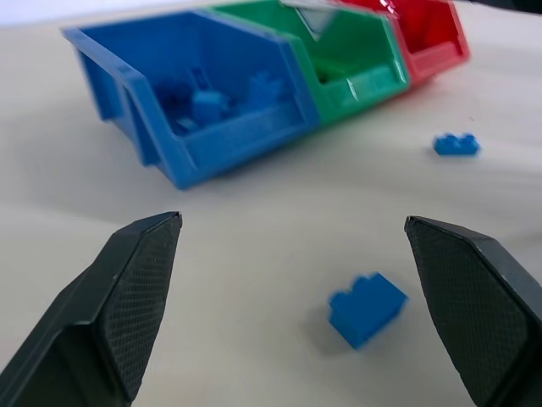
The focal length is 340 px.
point (375, 15) compared to point (219, 117), nearer: Point (219, 117).
point (383, 320) compared to point (125, 347), nearer: Point (125, 347).
point (306, 97) compared to point (187, 154), nearer: Point (187, 154).
